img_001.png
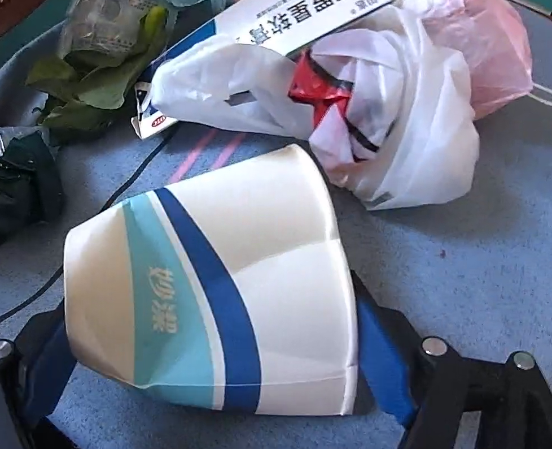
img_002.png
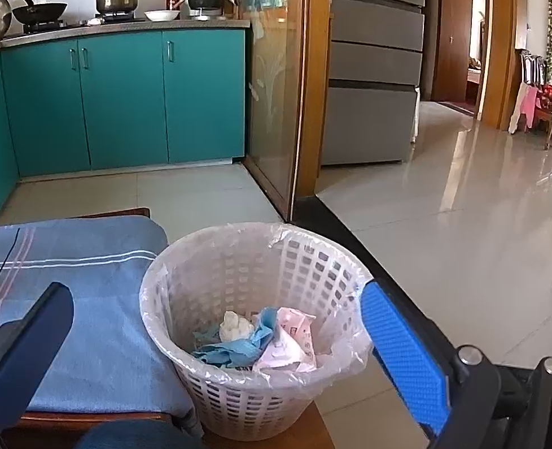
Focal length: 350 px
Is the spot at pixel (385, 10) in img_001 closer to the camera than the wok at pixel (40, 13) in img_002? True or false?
true
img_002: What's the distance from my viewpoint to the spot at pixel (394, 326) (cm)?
9.7cm
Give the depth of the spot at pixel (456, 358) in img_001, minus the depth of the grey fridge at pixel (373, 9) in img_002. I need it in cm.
-148.0cm
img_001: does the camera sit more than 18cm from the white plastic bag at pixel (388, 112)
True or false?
false
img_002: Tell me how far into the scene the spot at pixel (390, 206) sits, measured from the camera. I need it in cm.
167.4cm
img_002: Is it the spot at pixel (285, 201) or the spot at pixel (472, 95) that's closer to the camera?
the spot at pixel (285, 201)
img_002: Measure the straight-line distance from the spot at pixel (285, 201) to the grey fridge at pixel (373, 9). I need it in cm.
114.5cm
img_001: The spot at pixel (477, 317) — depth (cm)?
11.6cm
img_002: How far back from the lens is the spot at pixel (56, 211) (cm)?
136.9cm
